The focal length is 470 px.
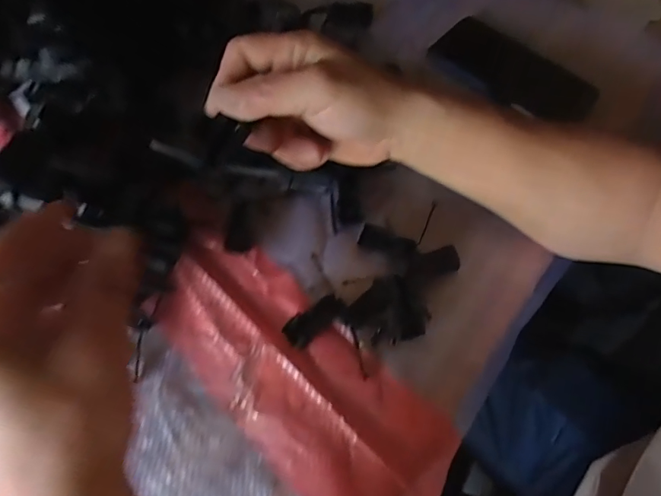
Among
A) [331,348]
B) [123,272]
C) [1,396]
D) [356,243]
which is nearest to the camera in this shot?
[1,396]

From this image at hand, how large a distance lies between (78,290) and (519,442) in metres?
0.409

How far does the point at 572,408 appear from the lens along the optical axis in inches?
17.05

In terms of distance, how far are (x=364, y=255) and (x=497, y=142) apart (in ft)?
0.434

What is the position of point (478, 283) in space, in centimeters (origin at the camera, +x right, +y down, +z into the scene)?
(12.0, 2.9, 36.6)

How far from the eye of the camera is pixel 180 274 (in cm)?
38.1

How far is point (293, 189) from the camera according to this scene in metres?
0.397

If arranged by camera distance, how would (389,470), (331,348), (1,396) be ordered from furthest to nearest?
(331,348) → (389,470) → (1,396)

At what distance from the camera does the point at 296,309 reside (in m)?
0.364

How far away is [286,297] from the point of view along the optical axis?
1.213 feet

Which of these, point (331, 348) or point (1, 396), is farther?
point (331, 348)

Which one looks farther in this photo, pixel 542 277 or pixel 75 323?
pixel 542 277

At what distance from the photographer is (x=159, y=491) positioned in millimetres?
316

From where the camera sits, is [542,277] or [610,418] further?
[610,418]

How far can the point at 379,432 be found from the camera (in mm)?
319

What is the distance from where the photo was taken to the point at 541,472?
42.7cm

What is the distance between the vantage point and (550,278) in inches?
14.35

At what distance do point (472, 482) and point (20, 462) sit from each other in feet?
1.585

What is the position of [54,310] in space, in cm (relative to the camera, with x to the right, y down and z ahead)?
(-10.9, 2.5, 20.4)

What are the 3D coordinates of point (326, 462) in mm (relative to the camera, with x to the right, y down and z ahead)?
(0, 140, 313)

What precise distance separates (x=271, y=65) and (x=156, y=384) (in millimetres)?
229

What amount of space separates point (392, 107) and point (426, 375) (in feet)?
0.610

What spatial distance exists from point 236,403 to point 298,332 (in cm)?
6.3
